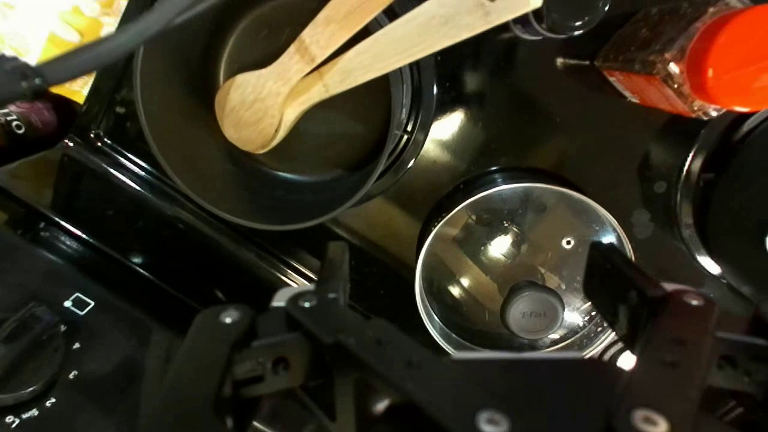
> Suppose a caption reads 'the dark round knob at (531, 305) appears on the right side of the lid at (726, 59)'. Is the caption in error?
yes
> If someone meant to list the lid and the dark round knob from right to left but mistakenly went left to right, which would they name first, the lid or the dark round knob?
the dark round knob
